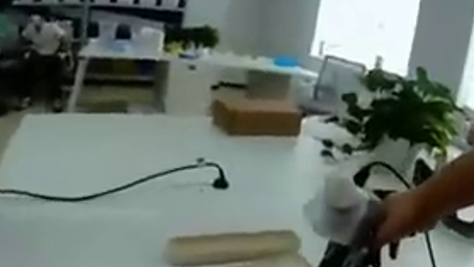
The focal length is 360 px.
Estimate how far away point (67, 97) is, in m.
4.236
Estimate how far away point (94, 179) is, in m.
0.775
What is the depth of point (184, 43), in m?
3.700
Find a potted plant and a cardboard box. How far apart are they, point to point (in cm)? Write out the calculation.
Potted plant: at (403, 116), depth ≈ 107.4 cm
Cardboard box: at (237, 114), depth ≈ 119.8 cm
Gap across the image ≈ 54.3 cm
Depth gap = 119.8 - 107.4 = 12.4 cm
Straight-line distance = √(gap across the image² + depth gap²) = √(54.3² + 12.4²) = 55.7 cm
